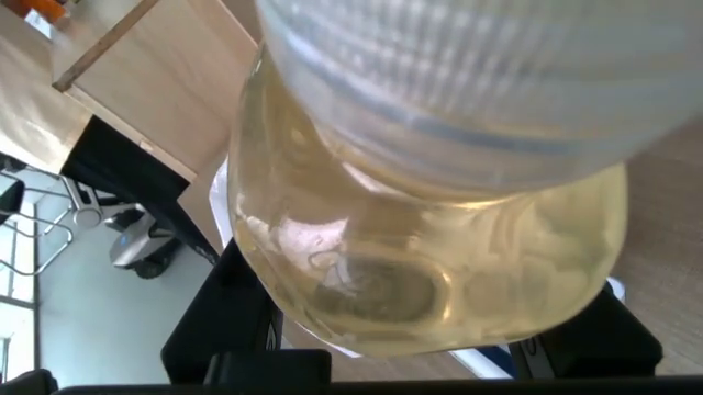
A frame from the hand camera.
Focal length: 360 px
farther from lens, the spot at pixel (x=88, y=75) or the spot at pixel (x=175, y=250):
the spot at pixel (x=175, y=250)
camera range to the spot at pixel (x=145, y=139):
25.6 in
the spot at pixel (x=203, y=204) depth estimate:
25.2 in
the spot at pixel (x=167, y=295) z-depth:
61.1 in
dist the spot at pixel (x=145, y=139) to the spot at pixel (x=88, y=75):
5.2 in
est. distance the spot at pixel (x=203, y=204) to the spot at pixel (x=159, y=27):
12.0 in
